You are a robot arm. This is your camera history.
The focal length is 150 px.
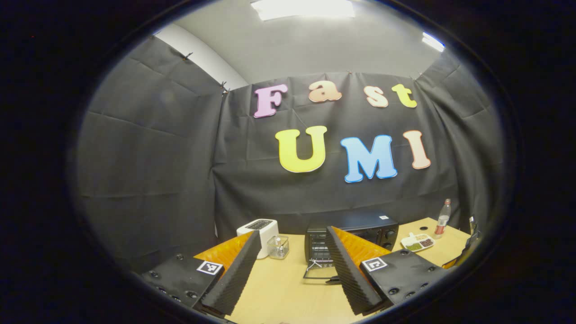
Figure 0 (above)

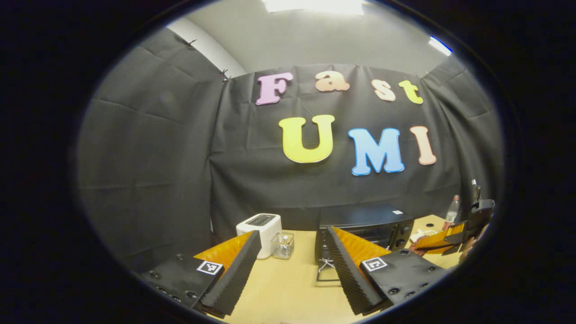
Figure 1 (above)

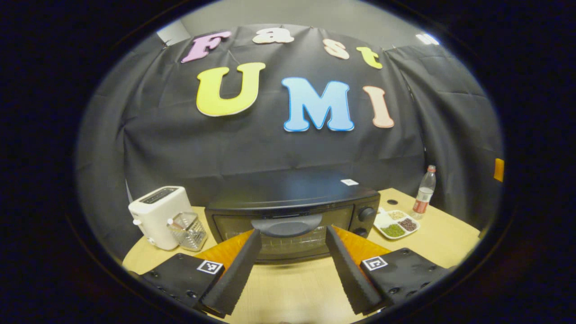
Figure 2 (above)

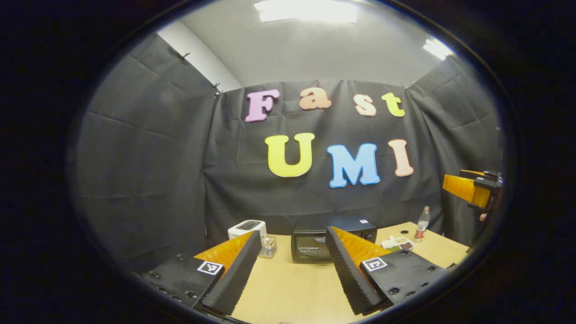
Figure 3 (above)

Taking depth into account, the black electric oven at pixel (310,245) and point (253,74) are 291.8 centimeters apart.
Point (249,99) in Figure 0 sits 114.6 centimeters from the camera.
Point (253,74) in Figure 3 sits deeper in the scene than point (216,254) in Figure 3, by 205.9 centimeters.
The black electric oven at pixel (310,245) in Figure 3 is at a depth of 50.5 centimeters.
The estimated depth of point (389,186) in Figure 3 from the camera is 83.1 centimeters.
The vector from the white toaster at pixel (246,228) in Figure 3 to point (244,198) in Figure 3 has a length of 34.6 centimeters.
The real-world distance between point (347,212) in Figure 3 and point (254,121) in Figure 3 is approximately 105.2 centimeters.
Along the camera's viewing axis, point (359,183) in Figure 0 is 80.4 centimeters out.
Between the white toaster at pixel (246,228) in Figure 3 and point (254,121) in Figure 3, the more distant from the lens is point (254,121) in Figure 3.
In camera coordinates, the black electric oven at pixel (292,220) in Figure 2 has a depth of 22.0 centimeters.
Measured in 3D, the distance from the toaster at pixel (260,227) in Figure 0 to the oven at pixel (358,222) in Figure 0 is 42.5 centimeters.
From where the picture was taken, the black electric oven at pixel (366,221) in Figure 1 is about 39.3 centimeters away.
